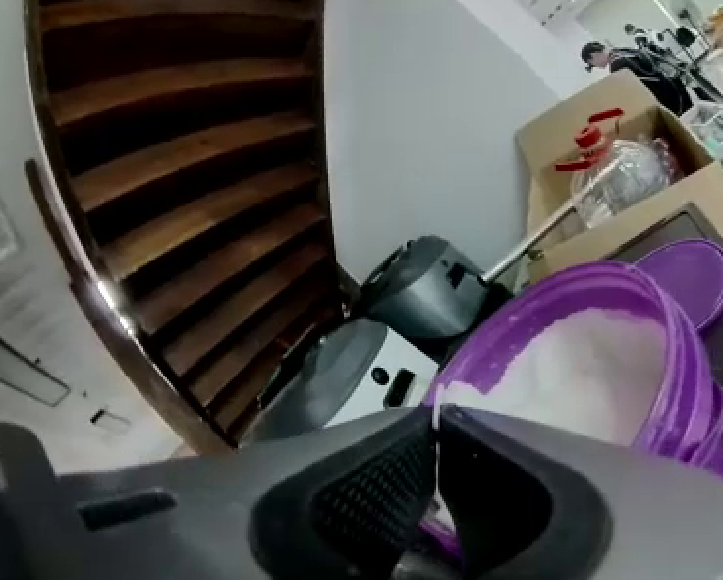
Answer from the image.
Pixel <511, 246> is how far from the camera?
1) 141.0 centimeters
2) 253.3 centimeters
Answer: 1) 141.0 centimeters
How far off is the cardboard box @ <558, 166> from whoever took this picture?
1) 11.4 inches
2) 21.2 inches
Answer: 2) 21.2 inches
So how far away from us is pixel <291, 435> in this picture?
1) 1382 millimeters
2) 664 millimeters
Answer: 2) 664 millimeters
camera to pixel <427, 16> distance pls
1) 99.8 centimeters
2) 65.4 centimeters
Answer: 1) 99.8 centimeters
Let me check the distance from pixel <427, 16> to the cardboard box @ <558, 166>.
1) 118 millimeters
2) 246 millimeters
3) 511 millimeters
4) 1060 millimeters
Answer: 4) 1060 millimeters
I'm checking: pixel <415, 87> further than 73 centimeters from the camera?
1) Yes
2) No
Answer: 1) Yes
